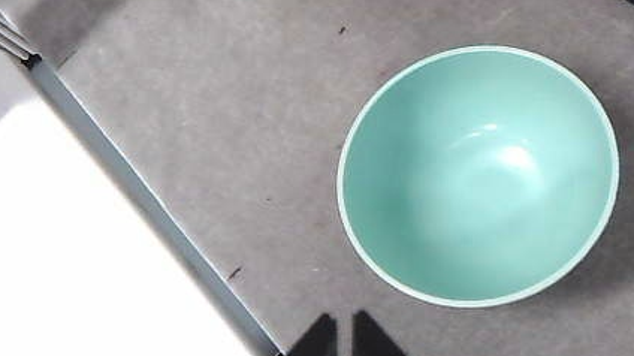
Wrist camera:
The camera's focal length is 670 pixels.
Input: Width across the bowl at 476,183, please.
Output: 12.6 centimetres
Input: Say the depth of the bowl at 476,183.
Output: 34.2 centimetres
